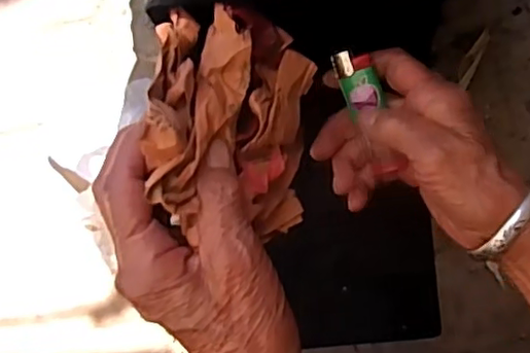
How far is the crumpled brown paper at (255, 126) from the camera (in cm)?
31.9
